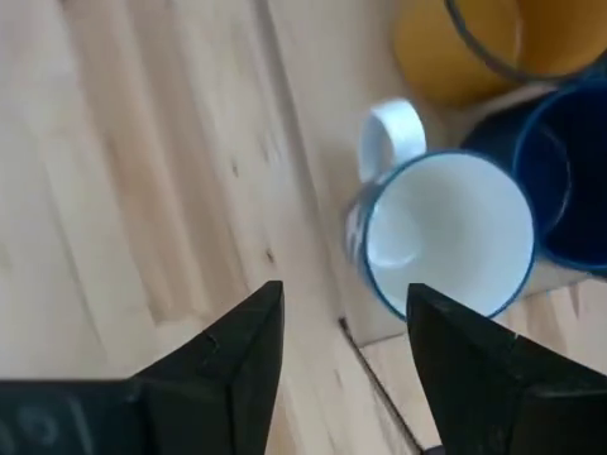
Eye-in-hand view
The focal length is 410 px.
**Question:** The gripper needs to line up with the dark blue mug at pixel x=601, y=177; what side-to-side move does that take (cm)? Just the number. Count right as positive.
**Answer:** 17.5

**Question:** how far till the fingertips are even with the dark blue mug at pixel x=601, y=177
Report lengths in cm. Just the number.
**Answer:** 15.8

